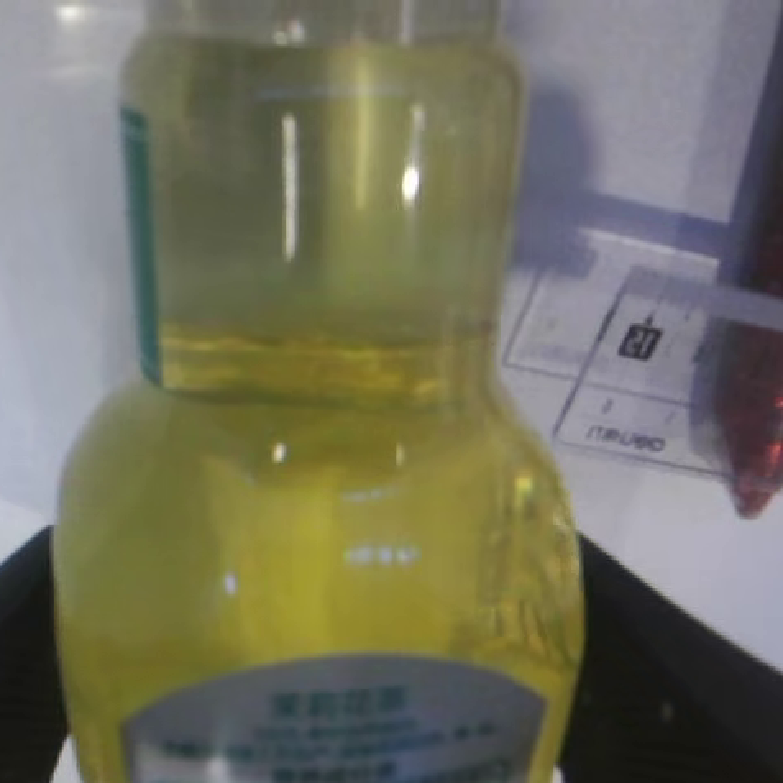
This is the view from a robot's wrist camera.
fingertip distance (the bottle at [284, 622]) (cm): 4
